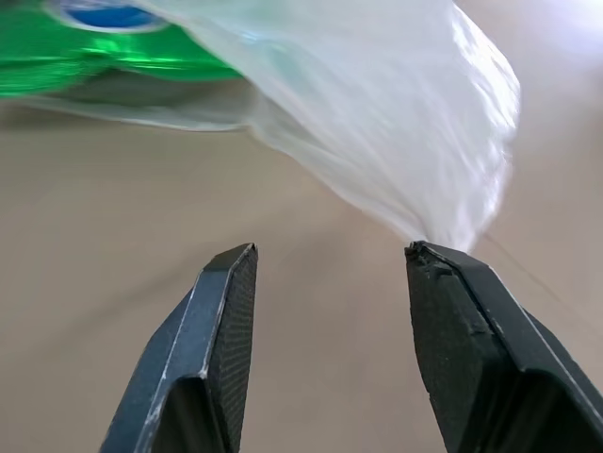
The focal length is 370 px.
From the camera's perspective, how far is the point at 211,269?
0.077 metres

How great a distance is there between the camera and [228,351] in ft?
0.220

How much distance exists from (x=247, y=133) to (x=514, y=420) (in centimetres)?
14.6

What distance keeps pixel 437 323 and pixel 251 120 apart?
0.130m

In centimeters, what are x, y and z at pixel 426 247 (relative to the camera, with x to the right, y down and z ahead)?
(3.1, 0.5, 8.9)

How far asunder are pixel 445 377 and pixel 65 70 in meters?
0.191

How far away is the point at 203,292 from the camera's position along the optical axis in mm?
71

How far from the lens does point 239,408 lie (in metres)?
0.072

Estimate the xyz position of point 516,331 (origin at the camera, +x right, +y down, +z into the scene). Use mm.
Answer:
(36, 17, 60)

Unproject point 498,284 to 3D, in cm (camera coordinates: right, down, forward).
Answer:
(3.8, 1.1, 6.9)

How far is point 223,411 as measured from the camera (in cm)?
6.2

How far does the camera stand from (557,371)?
56mm

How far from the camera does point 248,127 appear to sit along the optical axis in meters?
0.172

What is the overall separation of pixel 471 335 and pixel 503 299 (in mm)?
11

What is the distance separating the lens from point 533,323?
0.203 ft

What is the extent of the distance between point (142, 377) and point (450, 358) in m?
0.053

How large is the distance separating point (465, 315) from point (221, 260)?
4.9 centimetres

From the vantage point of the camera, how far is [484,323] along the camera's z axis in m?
0.062
